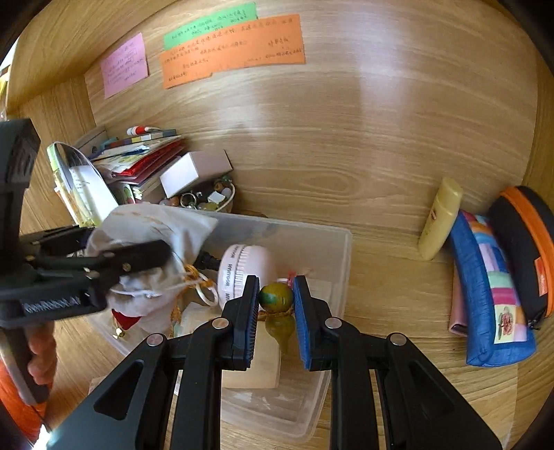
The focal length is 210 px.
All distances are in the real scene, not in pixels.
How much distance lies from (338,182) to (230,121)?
161mm

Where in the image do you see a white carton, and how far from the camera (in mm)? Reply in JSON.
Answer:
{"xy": [194, 170], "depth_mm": 229}

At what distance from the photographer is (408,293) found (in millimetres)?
193

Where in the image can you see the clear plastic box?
(341, 255)

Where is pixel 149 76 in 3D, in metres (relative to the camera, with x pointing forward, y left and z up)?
(0.227, 0.194, 0.239)

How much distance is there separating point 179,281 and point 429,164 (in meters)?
0.281

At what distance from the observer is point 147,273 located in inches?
5.12

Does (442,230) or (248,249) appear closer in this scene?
(248,249)

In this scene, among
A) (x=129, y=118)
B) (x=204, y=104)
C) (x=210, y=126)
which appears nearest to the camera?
(x=204, y=104)

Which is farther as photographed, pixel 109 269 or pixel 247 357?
pixel 109 269

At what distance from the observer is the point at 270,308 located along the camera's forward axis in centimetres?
10.6

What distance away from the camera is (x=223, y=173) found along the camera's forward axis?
284 millimetres

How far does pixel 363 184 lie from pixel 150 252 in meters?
0.240

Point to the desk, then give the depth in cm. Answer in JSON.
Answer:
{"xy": [399, 297], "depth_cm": 19.2}

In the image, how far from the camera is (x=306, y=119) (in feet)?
0.726

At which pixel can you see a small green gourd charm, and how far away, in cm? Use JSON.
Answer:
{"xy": [276, 295], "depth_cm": 10.8}

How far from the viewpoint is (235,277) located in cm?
14.5

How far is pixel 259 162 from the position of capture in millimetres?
278

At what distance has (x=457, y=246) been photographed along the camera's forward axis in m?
0.170

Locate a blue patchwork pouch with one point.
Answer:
[491,295]

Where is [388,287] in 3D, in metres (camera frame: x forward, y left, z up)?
(0.204, -0.125, -0.063)

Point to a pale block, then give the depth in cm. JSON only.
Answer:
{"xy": [262, 363], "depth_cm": 11.8}

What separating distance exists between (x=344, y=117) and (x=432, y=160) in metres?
0.117
